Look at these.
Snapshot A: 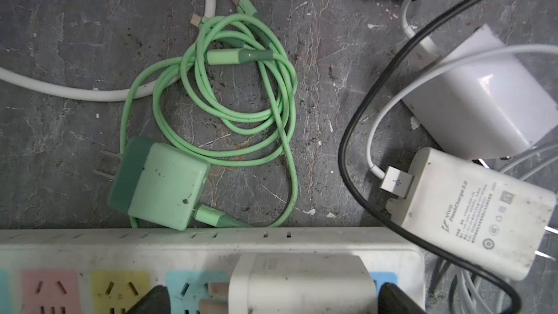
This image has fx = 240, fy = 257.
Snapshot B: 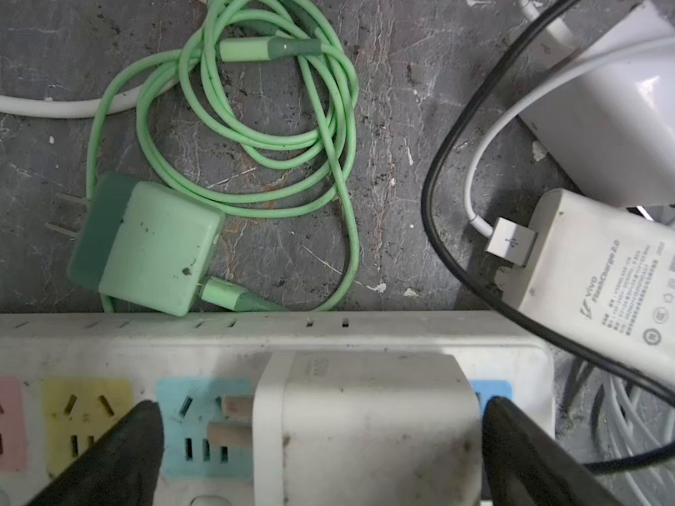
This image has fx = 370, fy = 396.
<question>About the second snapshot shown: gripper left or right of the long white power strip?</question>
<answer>right</answer>
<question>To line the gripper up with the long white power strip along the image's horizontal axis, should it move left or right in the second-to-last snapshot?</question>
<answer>left</answer>
